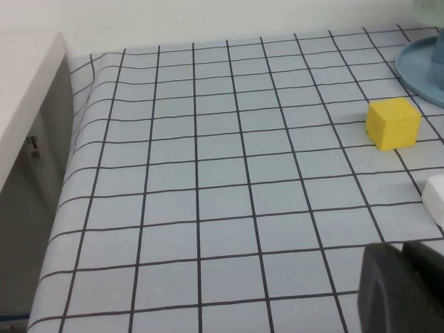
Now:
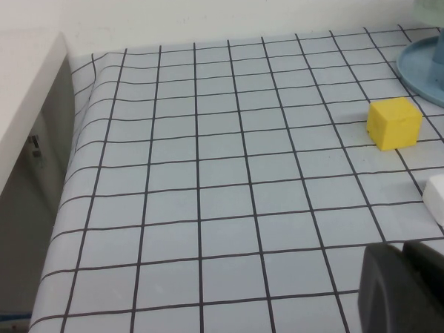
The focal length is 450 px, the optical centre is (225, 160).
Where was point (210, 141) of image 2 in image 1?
[209, 141]
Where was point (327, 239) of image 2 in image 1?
[326, 240]
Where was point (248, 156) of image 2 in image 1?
[247, 157]
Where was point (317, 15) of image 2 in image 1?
[316, 15]
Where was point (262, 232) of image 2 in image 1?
[261, 233]
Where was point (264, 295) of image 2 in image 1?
[263, 296]
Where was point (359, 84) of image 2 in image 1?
[358, 85]
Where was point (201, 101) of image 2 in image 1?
[200, 102]
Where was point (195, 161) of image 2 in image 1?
[194, 161]
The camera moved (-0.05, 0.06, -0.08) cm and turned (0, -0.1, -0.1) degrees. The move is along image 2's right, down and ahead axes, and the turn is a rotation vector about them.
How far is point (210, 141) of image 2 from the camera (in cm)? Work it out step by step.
Match in image 1: (209, 141)
Lens distortion: small
With the camera's turn undone = (209, 141) rotated by (0, 0.1, 0.1) degrees = (210, 141)
Parallax in x = 210 - 210 = 0 px, too small to triangulate
Depth by eye ≈ 51.7 cm
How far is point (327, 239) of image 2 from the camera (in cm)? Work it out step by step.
Match in image 1: (326, 240)
Lens distortion: small
With the camera's turn undone = (326, 240) rotated by (0, 0.1, 0.1) degrees = (327, 240)
Parallax in y = 240 - 239 = 1 px, too small to triangulate
Depth by eye ≈ 39.4 cm
